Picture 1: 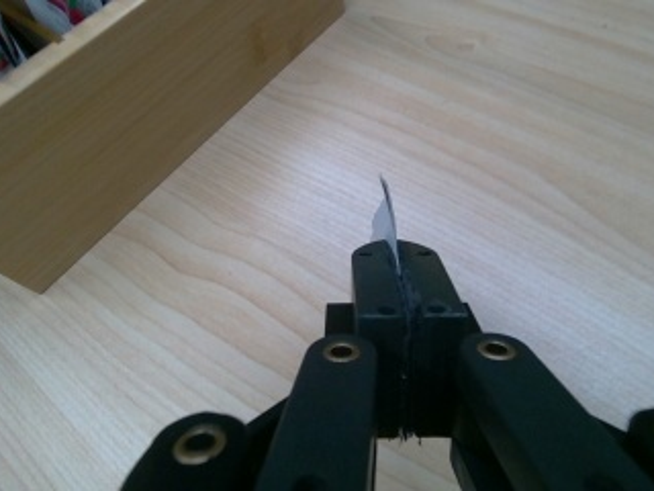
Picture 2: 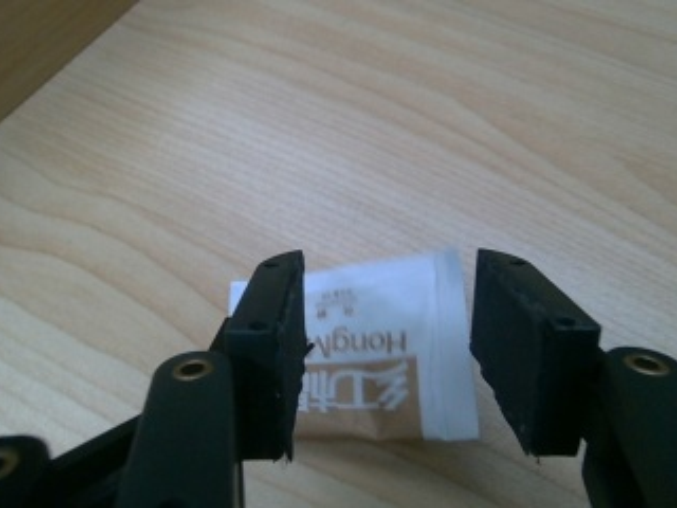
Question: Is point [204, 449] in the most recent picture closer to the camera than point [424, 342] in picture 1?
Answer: Yes.

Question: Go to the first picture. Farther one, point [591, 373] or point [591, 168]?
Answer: Point [591, 168].

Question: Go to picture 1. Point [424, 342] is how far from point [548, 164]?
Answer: 0.157 m.

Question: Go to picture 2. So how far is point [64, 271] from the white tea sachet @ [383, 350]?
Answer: 0.110 m.

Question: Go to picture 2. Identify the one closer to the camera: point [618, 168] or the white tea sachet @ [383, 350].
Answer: The white tea sachet @ [383, 350].

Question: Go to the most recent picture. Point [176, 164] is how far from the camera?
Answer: 0.169 m.

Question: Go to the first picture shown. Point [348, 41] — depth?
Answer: 0.259 m.

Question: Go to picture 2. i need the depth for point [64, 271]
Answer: 0.153 m.

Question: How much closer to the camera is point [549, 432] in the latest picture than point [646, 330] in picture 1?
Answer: 0.086 m.

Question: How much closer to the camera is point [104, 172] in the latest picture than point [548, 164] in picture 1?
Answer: 0.029 m.

